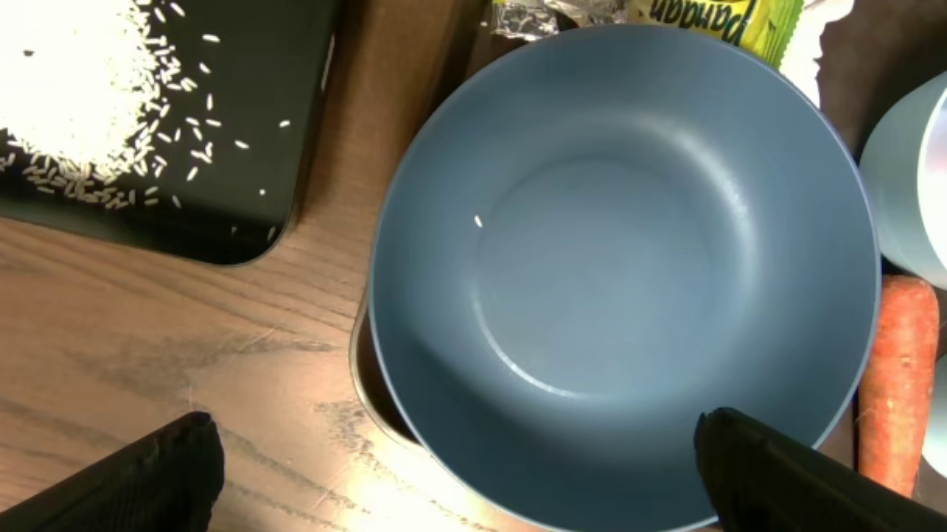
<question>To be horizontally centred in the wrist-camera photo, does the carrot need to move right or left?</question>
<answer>Left.</answer>
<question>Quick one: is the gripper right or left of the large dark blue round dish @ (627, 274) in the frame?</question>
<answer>Left.</answer>
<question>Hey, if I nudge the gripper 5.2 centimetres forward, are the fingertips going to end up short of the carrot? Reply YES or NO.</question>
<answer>YES.</answer>
